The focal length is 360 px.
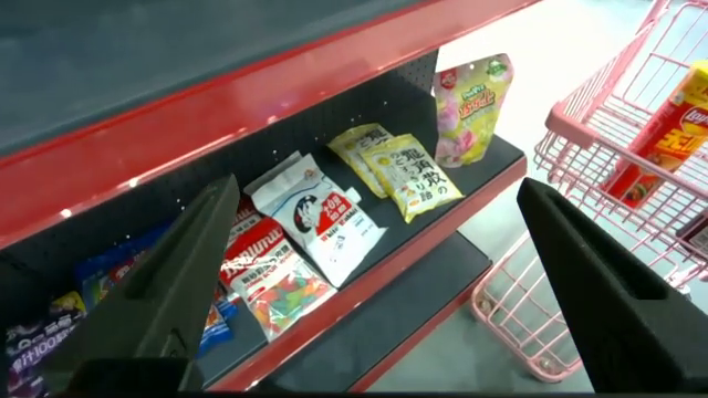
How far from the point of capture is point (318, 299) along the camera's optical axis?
561 mm

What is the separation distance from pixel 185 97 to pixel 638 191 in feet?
2.003

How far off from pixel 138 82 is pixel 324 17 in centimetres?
12.6

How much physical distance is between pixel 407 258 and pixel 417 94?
0.437 m

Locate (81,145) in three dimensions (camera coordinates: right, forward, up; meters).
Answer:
(-0.145, 0.191, 0.035)

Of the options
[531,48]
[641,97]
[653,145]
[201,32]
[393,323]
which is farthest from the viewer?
[531,48]

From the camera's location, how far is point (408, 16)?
27.1cm

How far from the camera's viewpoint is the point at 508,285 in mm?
1066

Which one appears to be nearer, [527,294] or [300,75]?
[300,75]

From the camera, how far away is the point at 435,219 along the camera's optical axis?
65.8 centimetres

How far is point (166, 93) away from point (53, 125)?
0.057 meters

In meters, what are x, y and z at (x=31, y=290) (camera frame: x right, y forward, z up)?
(-0.488, 0.544, -0.122)

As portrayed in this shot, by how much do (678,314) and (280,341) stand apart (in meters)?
0.522

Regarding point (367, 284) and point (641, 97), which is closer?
point (367, 284)

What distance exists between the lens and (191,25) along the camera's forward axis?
0.250 m

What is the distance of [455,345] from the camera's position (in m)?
1.004

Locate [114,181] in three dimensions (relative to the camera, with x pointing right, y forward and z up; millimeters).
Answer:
(-138, 207, 16)

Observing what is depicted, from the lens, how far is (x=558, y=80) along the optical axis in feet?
6.507

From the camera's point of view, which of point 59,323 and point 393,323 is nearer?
point 59,323

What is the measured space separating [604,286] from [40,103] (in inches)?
10.59

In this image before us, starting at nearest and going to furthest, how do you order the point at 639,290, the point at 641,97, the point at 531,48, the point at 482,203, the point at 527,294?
the point at 639,290, the point at 482,203, the point at 527,294, the point at 641,97, the point at 531,48

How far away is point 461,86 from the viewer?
2.097 feet

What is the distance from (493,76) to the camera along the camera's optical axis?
0.651 metres
